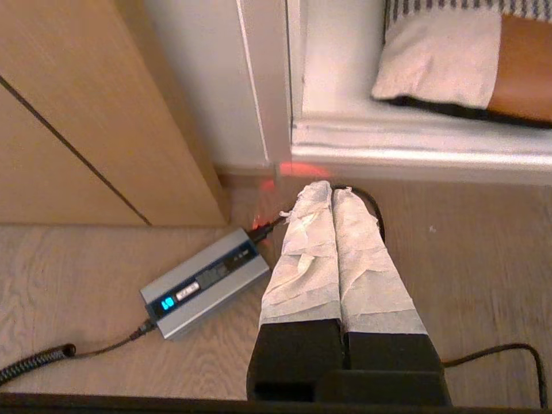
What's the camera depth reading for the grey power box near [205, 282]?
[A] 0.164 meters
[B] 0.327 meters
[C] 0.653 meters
C
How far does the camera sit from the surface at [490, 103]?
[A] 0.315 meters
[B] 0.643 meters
B
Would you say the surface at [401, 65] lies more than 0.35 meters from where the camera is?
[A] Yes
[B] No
A
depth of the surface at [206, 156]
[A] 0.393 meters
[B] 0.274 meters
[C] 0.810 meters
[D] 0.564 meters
D
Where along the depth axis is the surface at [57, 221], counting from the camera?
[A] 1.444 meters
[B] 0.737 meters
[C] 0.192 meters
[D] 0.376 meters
B
